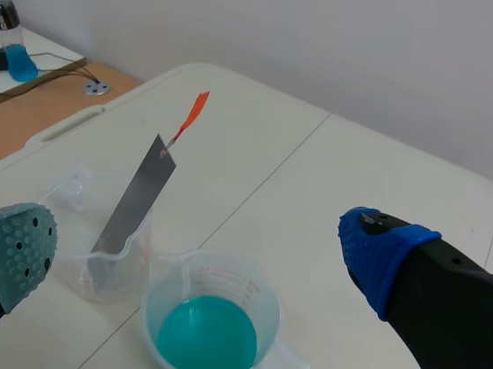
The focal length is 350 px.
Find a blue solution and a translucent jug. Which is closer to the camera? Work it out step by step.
Blue solution: pixel (22, 68), depth ≈ 89.8 cm
Translucent jug: pixel (203, 272), depth ≈ 27.4 cm
Compare the depths: 27.4 < 89.8
Closer to the camera: translucent jug
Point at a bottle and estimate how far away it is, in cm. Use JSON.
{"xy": [4, 27], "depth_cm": 80.9}
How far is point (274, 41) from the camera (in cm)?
66.1
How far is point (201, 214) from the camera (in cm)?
39.9
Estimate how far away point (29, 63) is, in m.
0.91
